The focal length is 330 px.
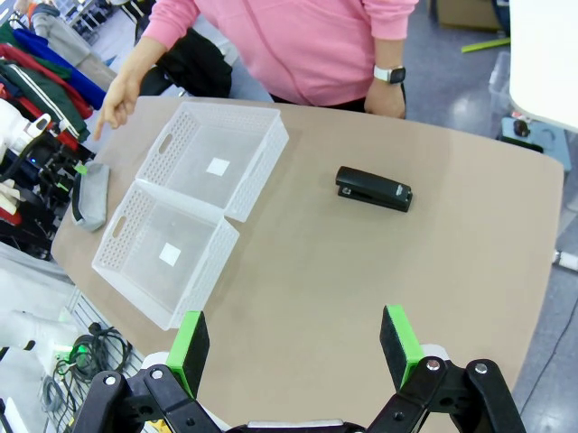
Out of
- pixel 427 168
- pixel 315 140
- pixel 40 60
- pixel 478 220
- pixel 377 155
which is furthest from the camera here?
pixel 40 60

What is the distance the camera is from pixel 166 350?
0.55 meters

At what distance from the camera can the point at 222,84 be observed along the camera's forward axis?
6.833 ft

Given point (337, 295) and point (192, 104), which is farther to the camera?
point (192, 104)

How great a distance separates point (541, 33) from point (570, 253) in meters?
1.01

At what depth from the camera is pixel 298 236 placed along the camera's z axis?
53.7 cm

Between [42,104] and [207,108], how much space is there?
4.676ft

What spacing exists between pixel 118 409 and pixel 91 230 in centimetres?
85.6

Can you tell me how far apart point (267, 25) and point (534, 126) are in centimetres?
94.7

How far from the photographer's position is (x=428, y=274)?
43.3 centimetres

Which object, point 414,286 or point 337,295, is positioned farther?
point 337,295

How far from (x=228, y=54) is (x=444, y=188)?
8.056 ft

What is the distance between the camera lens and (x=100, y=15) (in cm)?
396.8

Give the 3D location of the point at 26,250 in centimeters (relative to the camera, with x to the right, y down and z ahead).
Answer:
(-224.6, 23.5, 215.1)

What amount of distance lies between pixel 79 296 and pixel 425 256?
3.412 feet

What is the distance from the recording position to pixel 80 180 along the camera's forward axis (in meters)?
0.76

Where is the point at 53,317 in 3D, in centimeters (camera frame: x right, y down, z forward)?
(-153.2, 61.3, 167.7)

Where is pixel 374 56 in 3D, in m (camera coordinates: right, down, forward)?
(0.165, -0.326, 0.571)

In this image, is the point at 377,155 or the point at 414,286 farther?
the point at 377,155

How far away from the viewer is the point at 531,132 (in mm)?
871

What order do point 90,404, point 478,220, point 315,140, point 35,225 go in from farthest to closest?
point 35,225 → point 315,140 → point 478,220 → point 90,404

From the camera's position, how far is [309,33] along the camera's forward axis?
528 millimetres

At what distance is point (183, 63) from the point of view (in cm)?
183.4
